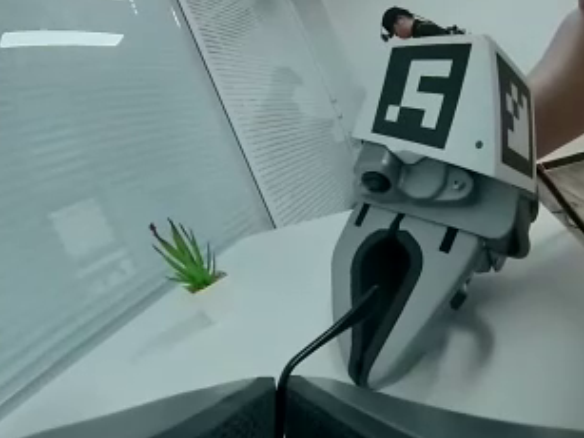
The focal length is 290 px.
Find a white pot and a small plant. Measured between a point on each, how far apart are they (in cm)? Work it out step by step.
White pot: pixel (214, 299), depth: about 32.0 cm
Small plant: pixel (193, 269), depth: about 31.8 cm
Offset in the image plane: about 4.2 cm
Depth offset = 32.0 - 31.8 = 0.2 cm
Total distance = sqrt(offset in the image plane^2 + depth offset^2) = sqrt(4.2^2 + 0.2^2) = 4.2 cm
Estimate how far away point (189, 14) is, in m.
0.74
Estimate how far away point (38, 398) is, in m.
0.28
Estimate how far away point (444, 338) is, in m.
0.18
